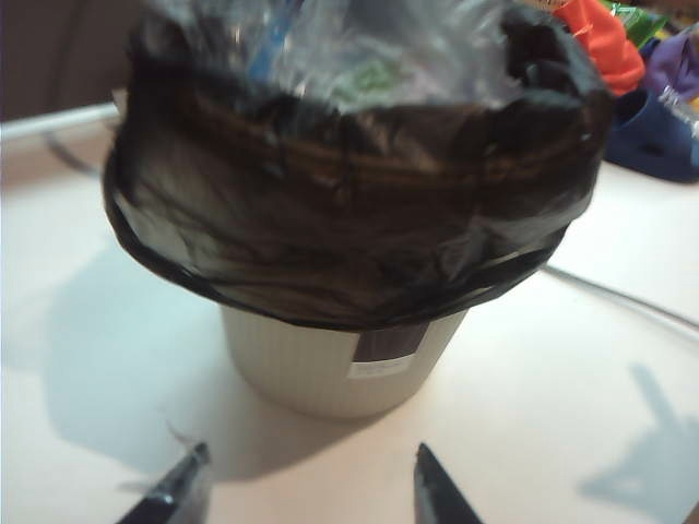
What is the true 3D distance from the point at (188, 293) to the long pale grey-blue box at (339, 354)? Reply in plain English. I can't spot any long pale grey-blue box.
